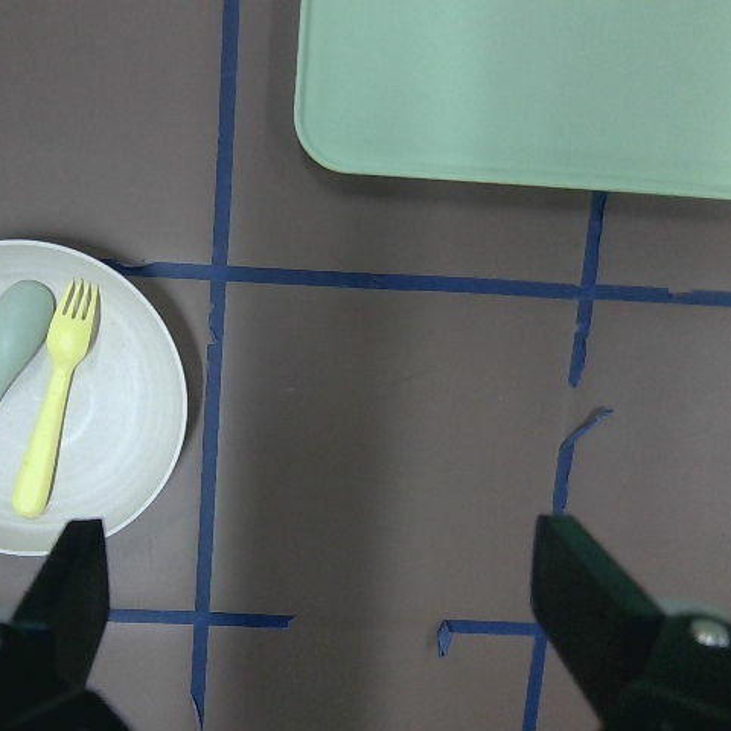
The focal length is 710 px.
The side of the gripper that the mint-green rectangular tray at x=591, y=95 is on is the right.
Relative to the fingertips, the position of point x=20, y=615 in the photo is lower.
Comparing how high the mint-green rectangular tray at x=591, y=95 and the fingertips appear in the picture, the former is higher.
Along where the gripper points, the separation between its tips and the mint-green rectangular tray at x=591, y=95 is 0.317 m.
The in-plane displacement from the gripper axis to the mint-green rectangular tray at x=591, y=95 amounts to 0.180 m to the right and 0.142 m up.
